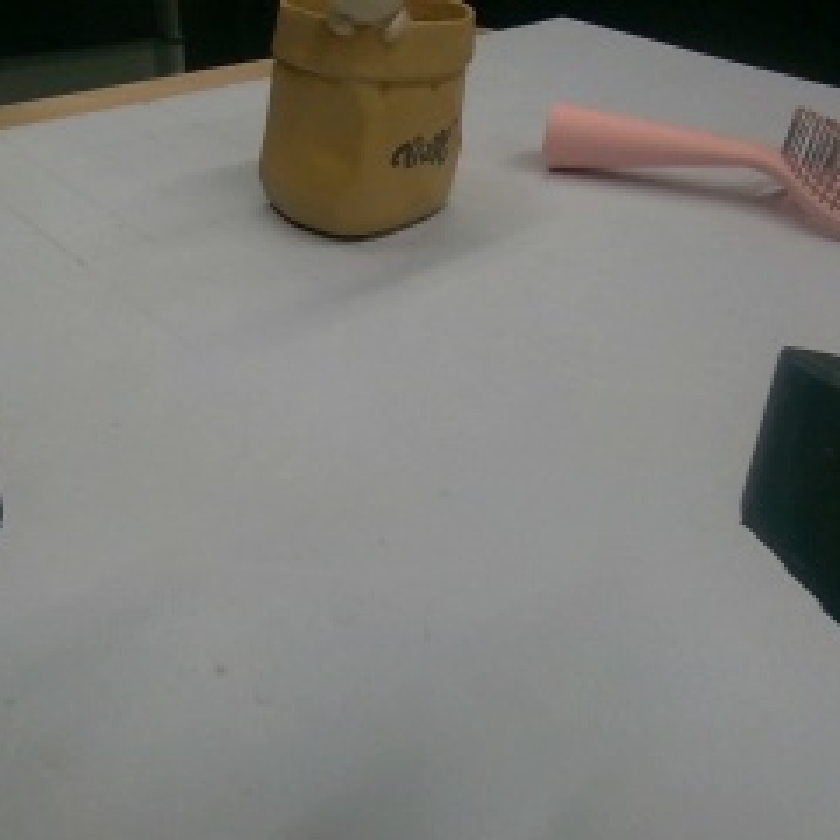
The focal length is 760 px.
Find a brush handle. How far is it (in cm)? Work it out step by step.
Pixel: (593, 138)
Edge pixels: (548, 134), (761, 144)
Span in pixels = sqrt((761 - 548)^2 + (144 - 134)^2) = 213 px
Physical span ≈ 9.4 cm
Depth = focal length * physical span / span in pixels = 760 * 9.4 / 213 = 33.5 cm
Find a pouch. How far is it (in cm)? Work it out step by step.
Pixel: (362, 148)
Edge pixels: (270, 104), (461, 125)
Span in pixels = sqrt((461 - 270)^2 + (125 - 104)^2) = 192 px
Physical span ≈ 7.5 cm
Depth = focal length * physical span / span in pixels = 760 * 7.5 / 192 = 29.7 cm
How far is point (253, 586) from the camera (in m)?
0.168
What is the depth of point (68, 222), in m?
0.305
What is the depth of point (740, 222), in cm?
33.8
